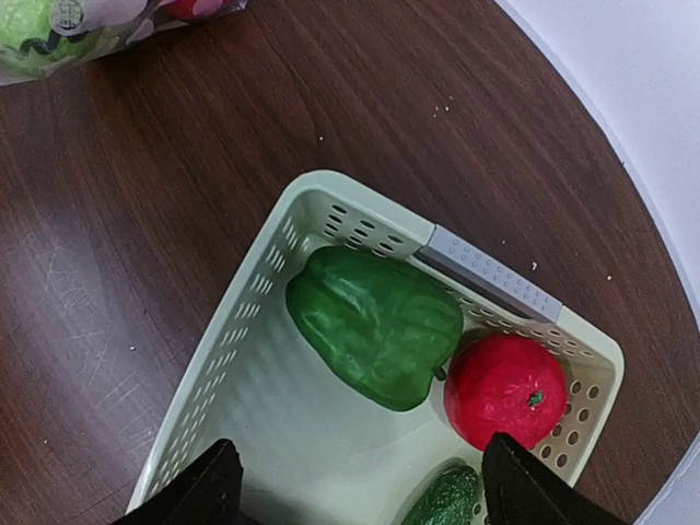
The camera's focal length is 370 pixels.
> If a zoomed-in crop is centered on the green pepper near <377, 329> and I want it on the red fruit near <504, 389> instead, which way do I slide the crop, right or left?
right
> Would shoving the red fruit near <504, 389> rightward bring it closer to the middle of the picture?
no
